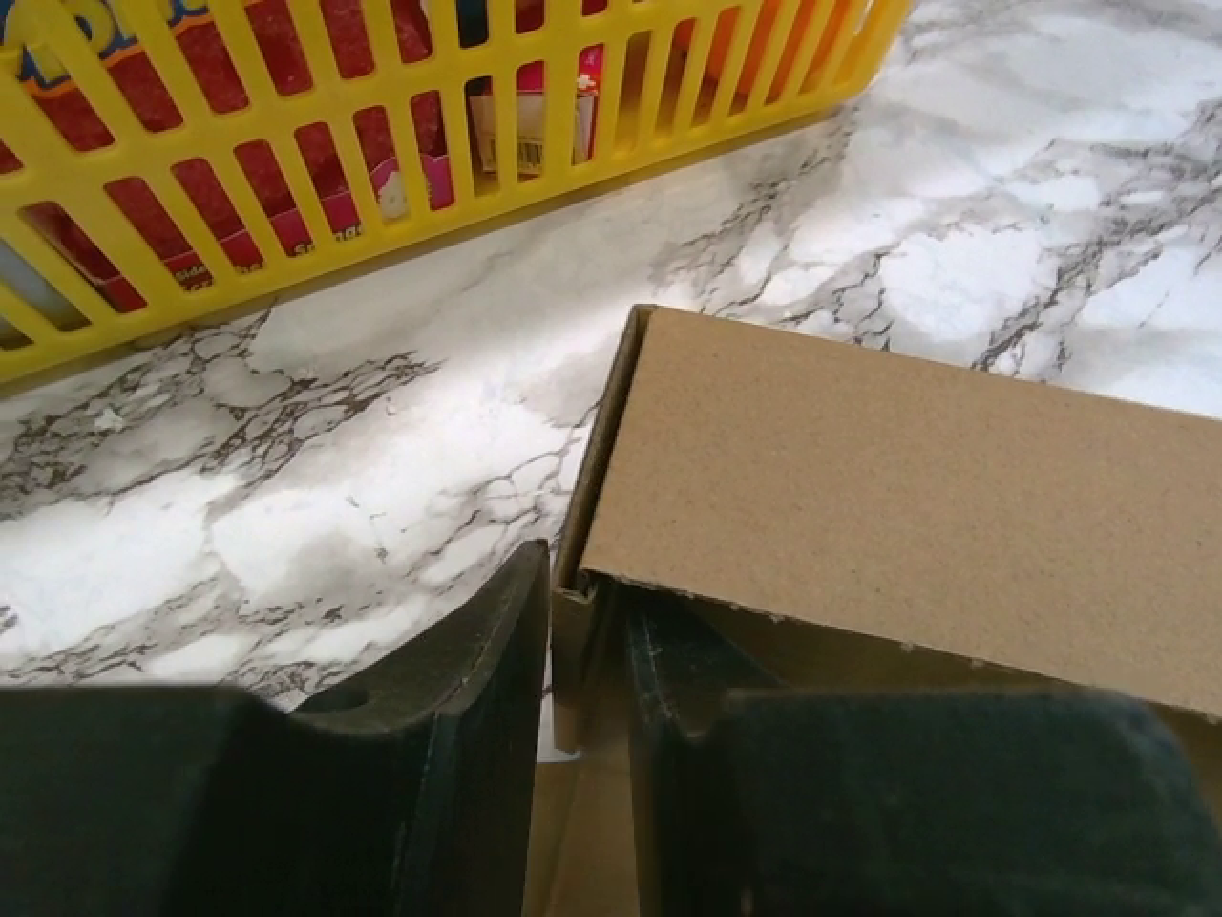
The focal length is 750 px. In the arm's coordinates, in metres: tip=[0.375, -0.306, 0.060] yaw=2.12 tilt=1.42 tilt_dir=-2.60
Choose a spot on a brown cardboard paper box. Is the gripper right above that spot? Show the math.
Brown cardboard paper box: at (936, 524)
Where the gripper would land: (584, 561)
Offset right in the image ≈ 0.046 m
Offset up in the image ≈ -0.018 m, after correcting for the viewing angle (in raw pixels, the point is above the landing spot)
Image right, in the arm's axes = (cos(yaw), sin(yaw)) = (cos(2.12), sin(2.12)) = (-0.522, 0.853)
Image up, in the arm's axes = (-sin(yaw), cos(yaw)) = (-0.853, -0.522)
Move = offset right × image right + offset up × image up = 0.046 × (-0.522, 0.853) + (-0.018) × (-0.853, -0.522) = (-0.009, 0.049) m
New position = tip + move = (0.375, -0.306) + (-0.009, 0.049) = (0.366, -0.257) m
Length of the move = √((-0.009)² + 0.049²) = 0.050 m
Lined up (within 0.02 m)? 0.050 ≥ 0.02, so no
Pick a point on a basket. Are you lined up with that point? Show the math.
Basket: at (646, 62)
Where the gripper would land: (584, 561)
Offset right in the image ≈ 0.016 m
Offset up in the image ≈ 0.159 m
Image right, in the arm's axes = (cos(yaw), sin(yaw)) = (cos(2.12), sin(2.12)) = (-0.522, 0.853)
Image up, in the arm's axes = (-sin(yaw), cos(yaw)) = (-0.853, -0.522)
Move = offset right × image right + offset up × image up = 0.016 × (-0.522, 0.853) + 0.159 × (-0.853, -0.522) = (-0.144, -0.069) m
New position = tip + move = (0.375, -0.306) + (-0.144, -0.069) = (0.231, -0.375) m
Length of the move = √((-0.144)² + (-0.069)²) = 0.160 m
Lined up (within 0.02 m)? 0.160 ≥ 0.02, so no
